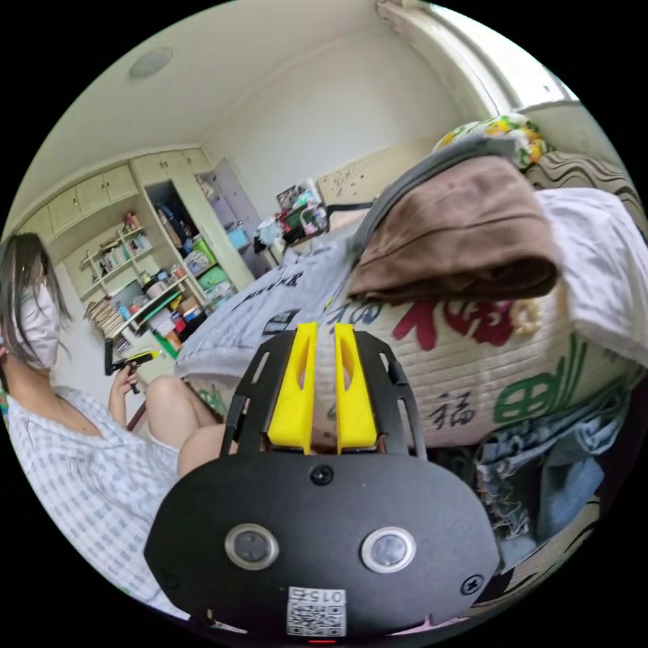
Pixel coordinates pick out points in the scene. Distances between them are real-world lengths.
Between pixel (375, 424) and pixel (301, 210), the distance is 2.40 meters.
Between pixel (449, 206) and pixel (252, 219), the distance is 3.19 meters.
Between pixel (383, 163) and pixel (418, 358), the distance is 2.45 meters.
